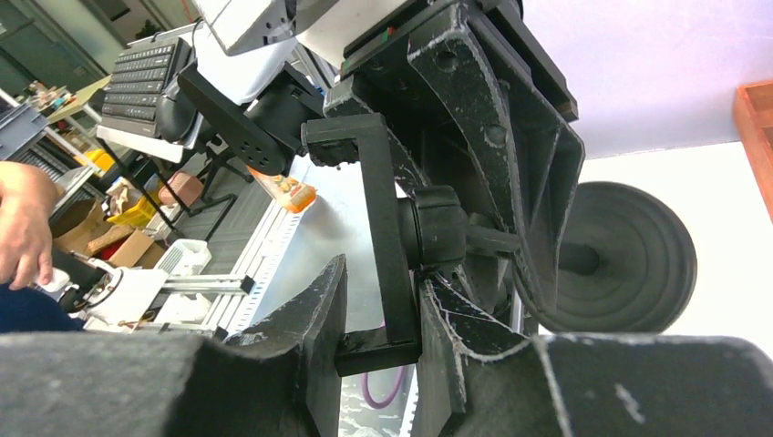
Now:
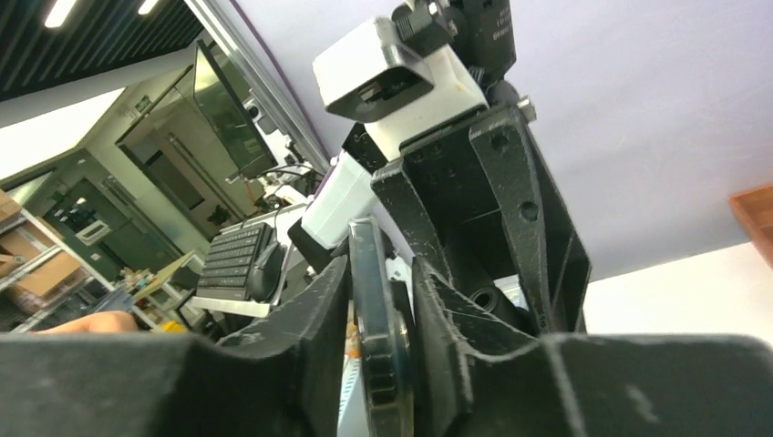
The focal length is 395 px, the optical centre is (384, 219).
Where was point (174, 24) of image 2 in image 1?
out of view
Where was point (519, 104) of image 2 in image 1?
moved
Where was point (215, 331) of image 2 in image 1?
[145, 168]
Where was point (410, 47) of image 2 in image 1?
out of view
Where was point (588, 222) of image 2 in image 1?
[575, 95]
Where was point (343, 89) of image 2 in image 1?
out of view
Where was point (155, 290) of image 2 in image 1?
[75, 113]
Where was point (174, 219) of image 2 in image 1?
[91, 30]
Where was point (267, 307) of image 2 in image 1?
[180, 149]
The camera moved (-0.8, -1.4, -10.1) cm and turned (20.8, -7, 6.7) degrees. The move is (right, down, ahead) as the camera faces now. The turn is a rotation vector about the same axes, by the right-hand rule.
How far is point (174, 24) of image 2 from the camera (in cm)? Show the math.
Same point in image 1: out of view, so can't triangulate
Depth by eye ≈ 419.2 cm
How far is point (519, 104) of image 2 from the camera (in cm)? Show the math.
Same point in image 1: it moved, so can't triangulate
Depth by eye ≈ 18.0 cm
